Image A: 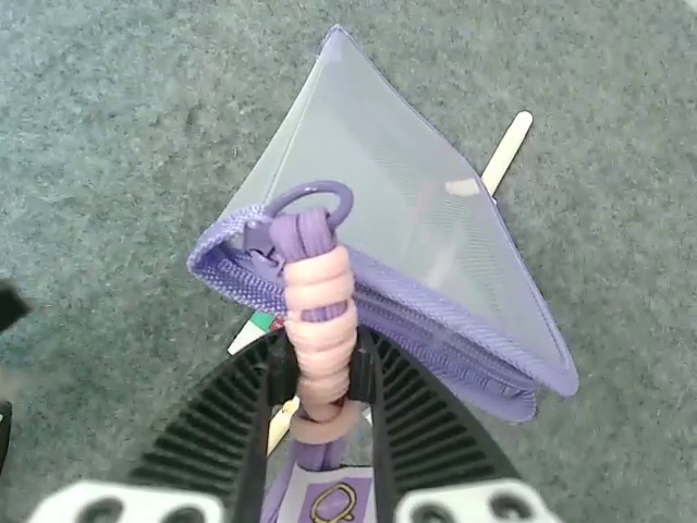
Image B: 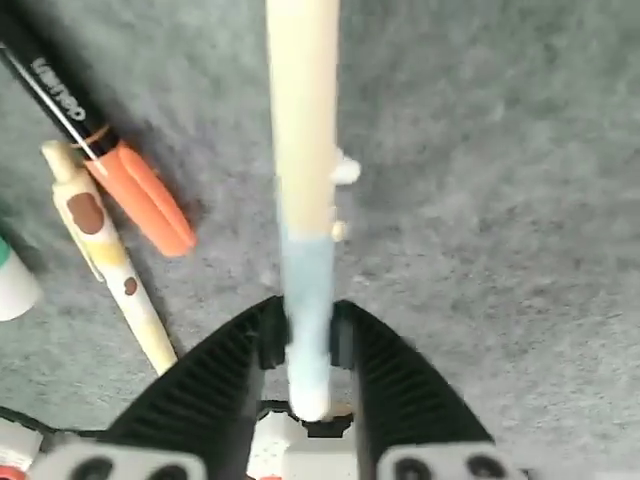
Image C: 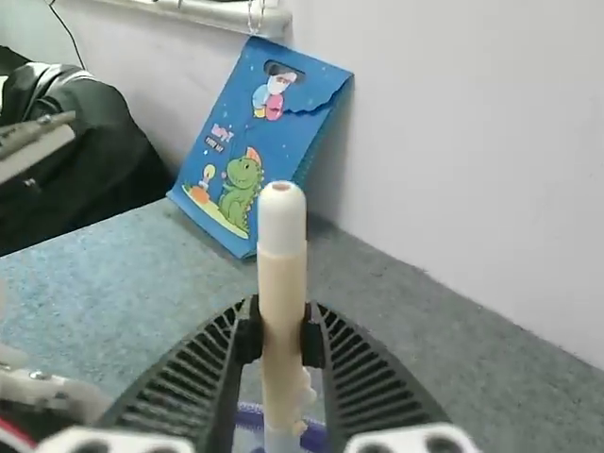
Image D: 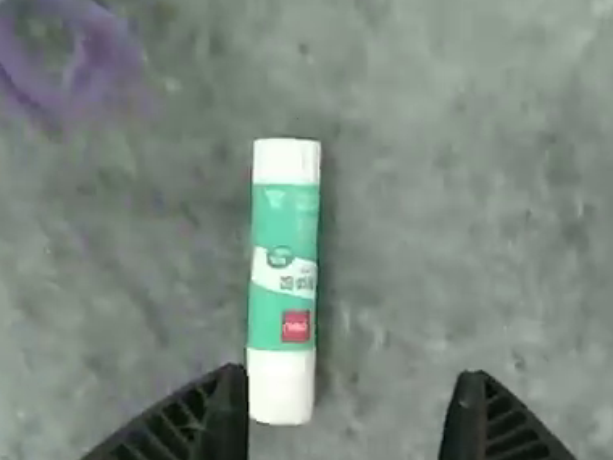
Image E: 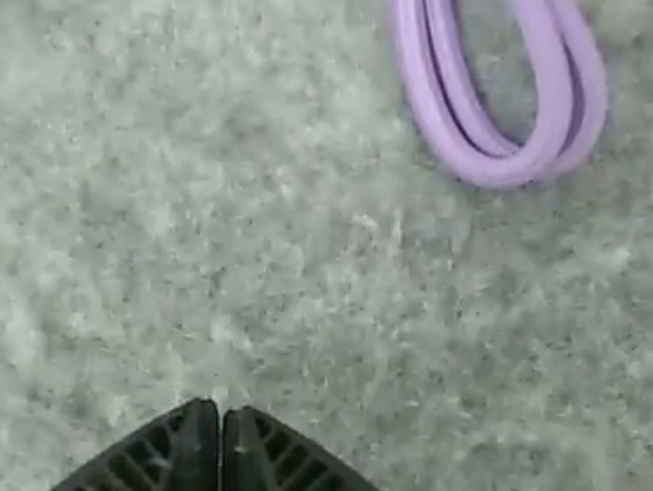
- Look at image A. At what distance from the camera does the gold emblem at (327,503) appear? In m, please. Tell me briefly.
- Estimated at 0.124 meters.
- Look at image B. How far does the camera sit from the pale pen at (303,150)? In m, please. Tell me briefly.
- Looks like 0.091 meters.
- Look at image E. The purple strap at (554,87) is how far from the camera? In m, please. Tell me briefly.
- 0.136 meters, roughly.
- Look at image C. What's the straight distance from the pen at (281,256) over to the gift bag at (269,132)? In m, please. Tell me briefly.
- Straight line: 0.464 meters.
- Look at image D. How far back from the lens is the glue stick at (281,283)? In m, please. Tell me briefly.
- About 0.203 meters.
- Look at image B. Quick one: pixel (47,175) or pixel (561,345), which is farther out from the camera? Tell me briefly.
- Pixel (561,345), I'd say.
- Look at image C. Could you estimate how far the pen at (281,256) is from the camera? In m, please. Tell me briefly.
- The depth is 0.112 meters.
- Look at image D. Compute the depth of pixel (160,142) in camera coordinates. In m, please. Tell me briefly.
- Close to 0.230 meters.
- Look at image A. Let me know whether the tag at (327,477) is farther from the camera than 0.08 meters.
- yes
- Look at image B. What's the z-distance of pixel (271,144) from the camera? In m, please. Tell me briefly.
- It's about 0.126 meters away.
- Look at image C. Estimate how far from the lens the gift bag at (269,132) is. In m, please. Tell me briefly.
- The gift bag at (269,132) sits about 0.555 meters away.
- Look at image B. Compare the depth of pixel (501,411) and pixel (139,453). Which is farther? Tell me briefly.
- That's pixel (501,411).
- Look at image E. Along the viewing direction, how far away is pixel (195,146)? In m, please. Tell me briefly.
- 0.140 meters or so.
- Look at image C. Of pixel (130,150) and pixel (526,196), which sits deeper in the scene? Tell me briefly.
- Pixel (130,150) is the farther one.
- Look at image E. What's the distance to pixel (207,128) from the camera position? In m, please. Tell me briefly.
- 0.140 meters, roughly.
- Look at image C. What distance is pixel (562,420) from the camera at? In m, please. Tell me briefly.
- That's 0.372 meters.
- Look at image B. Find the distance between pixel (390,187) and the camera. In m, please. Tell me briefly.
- About 0.136 meters.
